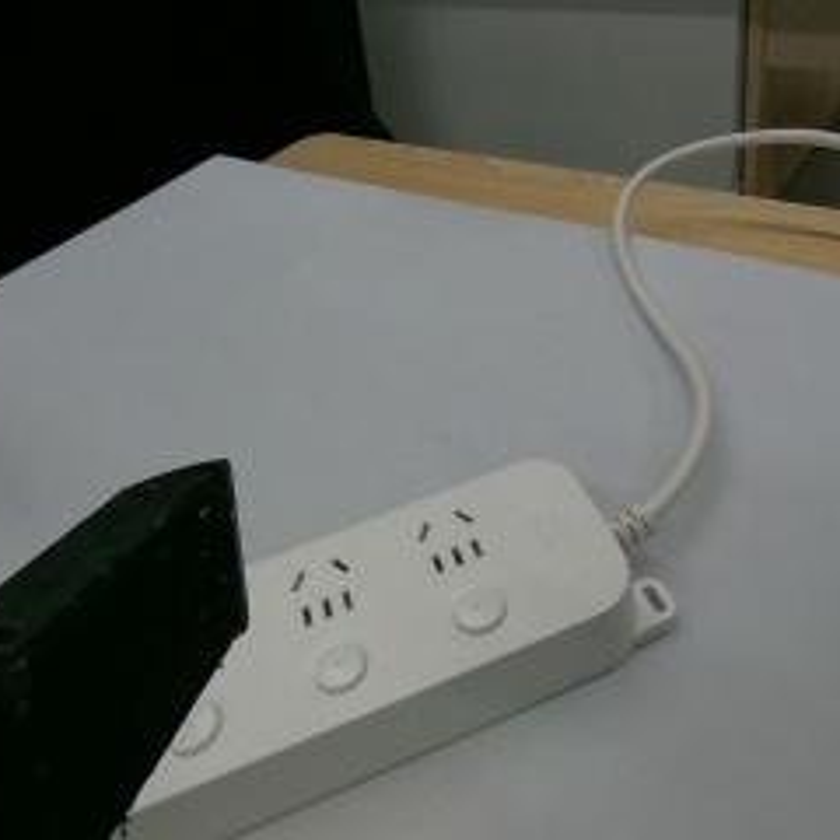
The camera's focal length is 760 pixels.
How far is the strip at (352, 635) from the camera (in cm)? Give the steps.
Physical span ~ 7.0 cm
Opposite edges: (314, 545), (405, 757)
Span in pixels = sqrt((405 - 314)**2 + (757 - 545)**2) = 231 px
Depth = focal length * physical span / span in pixels = 760 * 7.0 / 231 = 23.0 cm
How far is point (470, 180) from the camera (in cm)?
51.5
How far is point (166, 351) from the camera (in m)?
0.401
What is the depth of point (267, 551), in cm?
28.7
